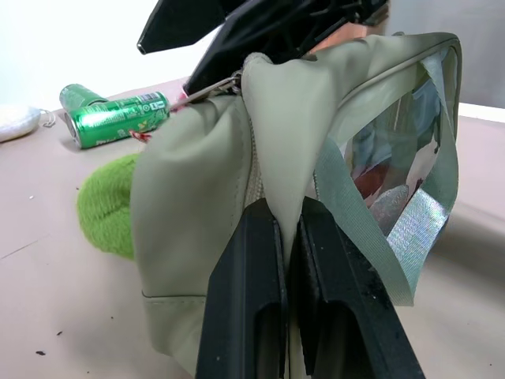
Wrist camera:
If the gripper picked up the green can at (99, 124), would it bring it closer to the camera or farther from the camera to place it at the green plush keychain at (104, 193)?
Closer
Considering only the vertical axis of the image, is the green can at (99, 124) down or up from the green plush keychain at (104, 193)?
Up
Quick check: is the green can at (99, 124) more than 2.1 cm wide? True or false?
True
